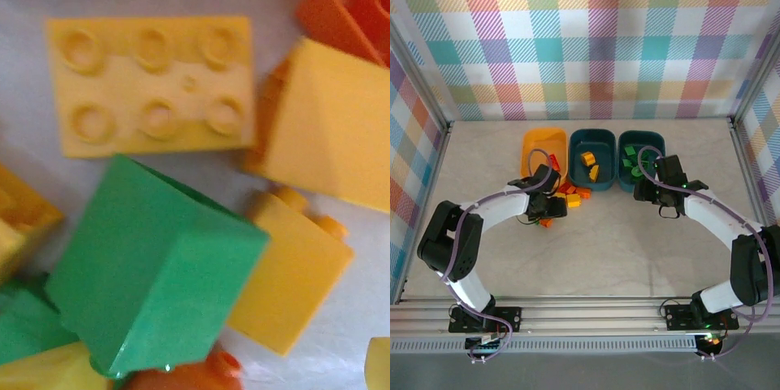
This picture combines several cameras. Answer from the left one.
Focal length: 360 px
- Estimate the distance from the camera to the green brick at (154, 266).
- Around 7.0 cm.
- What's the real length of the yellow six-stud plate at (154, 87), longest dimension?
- Roughly 4.7 cm.
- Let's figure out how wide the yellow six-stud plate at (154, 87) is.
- I'd put it at 3.1 cm.
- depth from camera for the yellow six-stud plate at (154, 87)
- Roughly 8.6 cm from the viewpoint.
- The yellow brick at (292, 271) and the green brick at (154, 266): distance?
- Looks like 4.6 cm.
